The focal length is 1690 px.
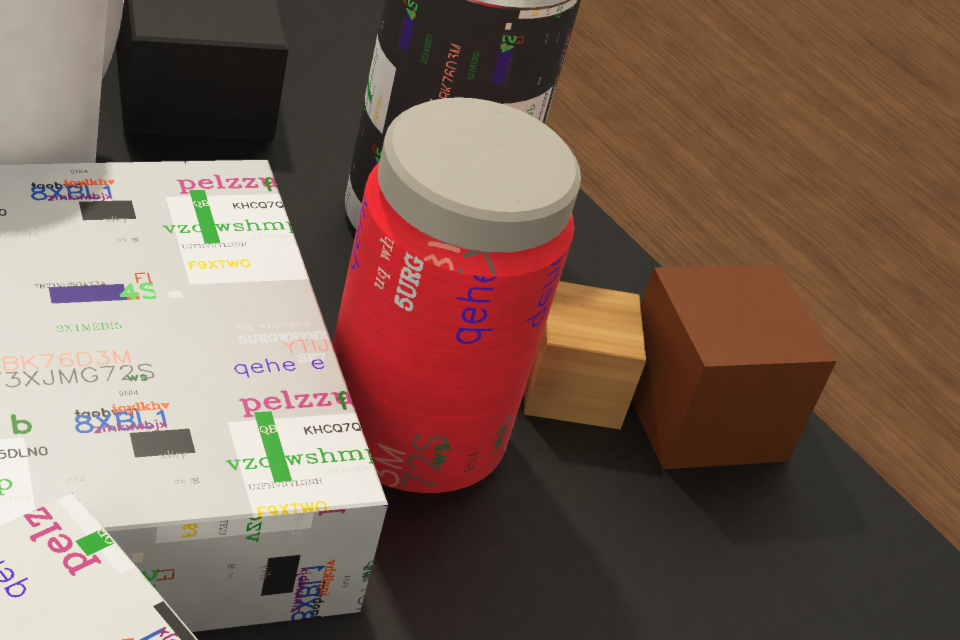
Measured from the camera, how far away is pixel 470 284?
1.574 feet

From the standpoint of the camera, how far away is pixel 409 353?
500 millimetres

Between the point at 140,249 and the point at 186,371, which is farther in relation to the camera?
the point at 140,249

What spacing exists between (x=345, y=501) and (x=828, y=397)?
1332mm

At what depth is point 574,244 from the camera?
66.0 cm

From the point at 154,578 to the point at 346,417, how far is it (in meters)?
0.07

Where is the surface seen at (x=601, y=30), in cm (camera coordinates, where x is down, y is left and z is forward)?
(-37.6, -15.8, 219.4)

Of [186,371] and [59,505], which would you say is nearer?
[59,505]

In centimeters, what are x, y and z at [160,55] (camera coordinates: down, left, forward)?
(-9.9, 11.9, 63.0)

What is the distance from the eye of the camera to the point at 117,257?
0.52m

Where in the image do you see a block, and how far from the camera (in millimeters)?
(727, 365), 548 millimeters

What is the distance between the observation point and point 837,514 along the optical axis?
57.8 cm

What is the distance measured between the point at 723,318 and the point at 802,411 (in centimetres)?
4.4

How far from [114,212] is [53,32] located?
59mm

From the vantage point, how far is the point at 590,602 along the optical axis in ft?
1.73

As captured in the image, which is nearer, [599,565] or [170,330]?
[170,330]

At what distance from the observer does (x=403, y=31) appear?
571 millimetres

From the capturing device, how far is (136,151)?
646 millimetres
